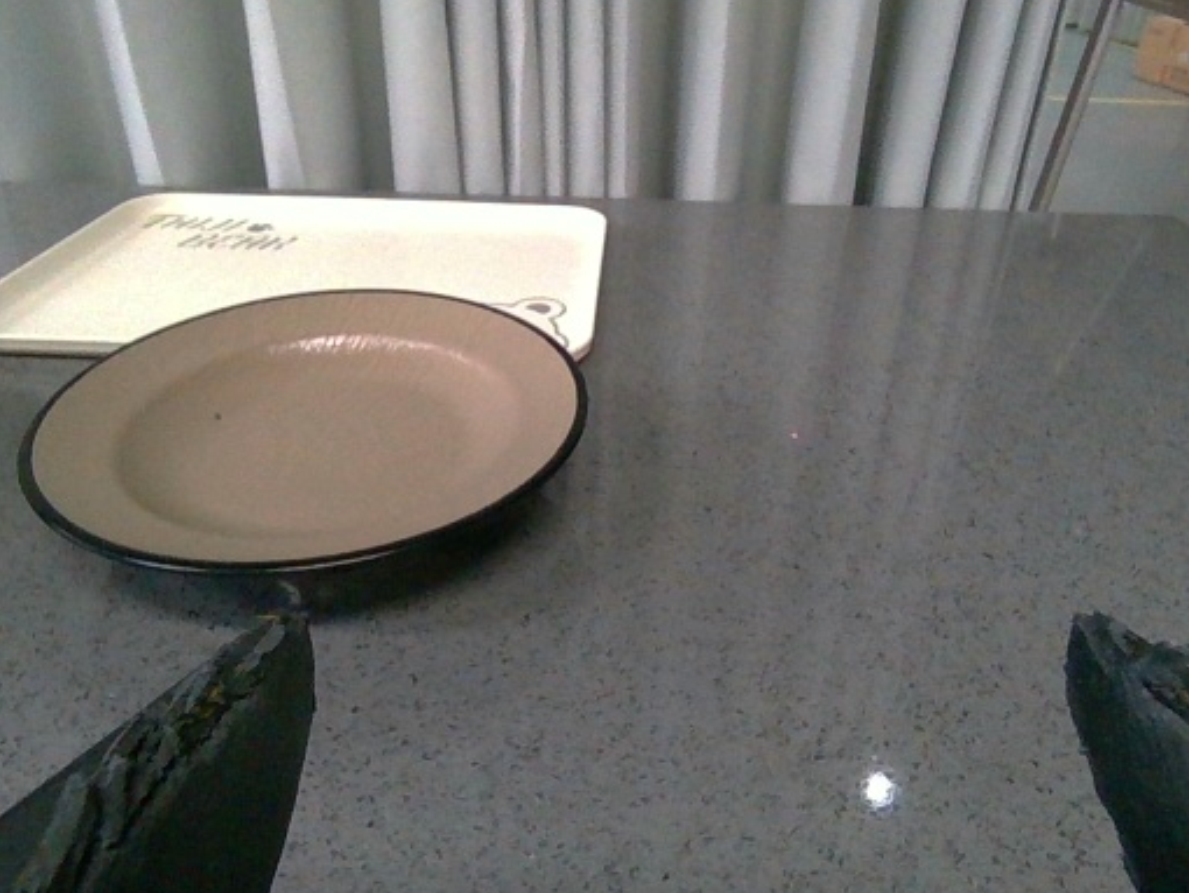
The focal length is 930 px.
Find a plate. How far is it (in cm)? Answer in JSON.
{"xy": [322, 430], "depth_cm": 42.2}
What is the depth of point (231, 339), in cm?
45.4
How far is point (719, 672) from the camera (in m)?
0.326
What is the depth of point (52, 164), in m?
0.839
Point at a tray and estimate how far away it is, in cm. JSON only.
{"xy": [166, 257], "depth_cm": 66.1}
